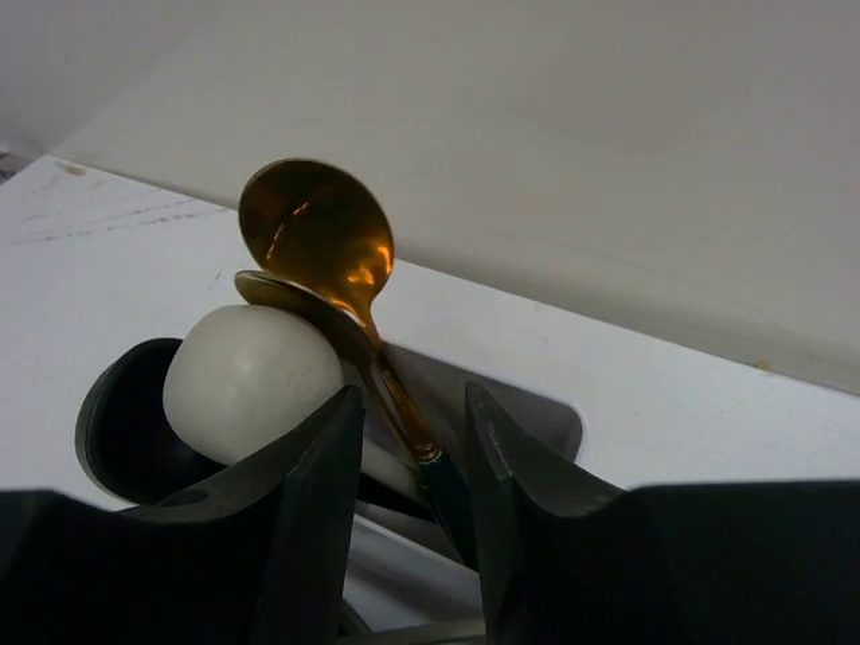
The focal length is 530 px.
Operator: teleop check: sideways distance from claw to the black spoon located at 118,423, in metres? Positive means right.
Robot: -0.08
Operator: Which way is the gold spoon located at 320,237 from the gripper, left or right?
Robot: left
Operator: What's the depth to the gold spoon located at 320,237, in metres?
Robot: 0.15
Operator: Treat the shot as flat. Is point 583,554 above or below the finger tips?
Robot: Below
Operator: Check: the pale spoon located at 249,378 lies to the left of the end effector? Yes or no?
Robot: Yes
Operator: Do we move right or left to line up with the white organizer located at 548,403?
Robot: right
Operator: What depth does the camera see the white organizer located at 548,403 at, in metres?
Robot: 0.15
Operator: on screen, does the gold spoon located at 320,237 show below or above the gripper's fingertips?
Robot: Above
